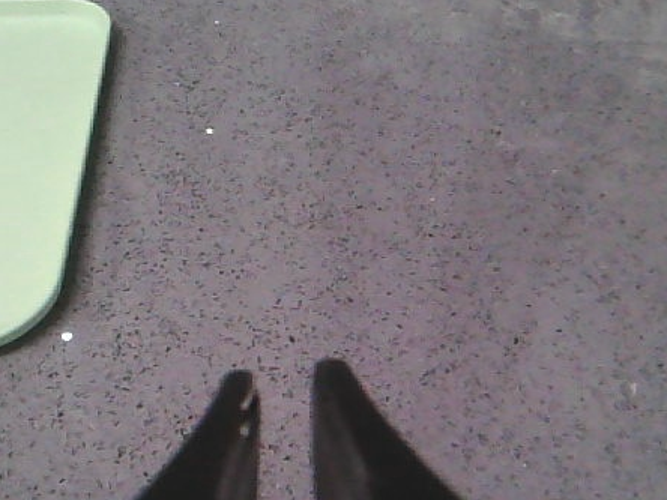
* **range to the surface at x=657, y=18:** 0.492m
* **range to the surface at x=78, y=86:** 0.414m
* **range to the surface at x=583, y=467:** 0.284m
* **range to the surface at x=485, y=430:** 0.292m
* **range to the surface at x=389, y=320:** 0.322m
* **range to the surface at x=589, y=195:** 0.379m
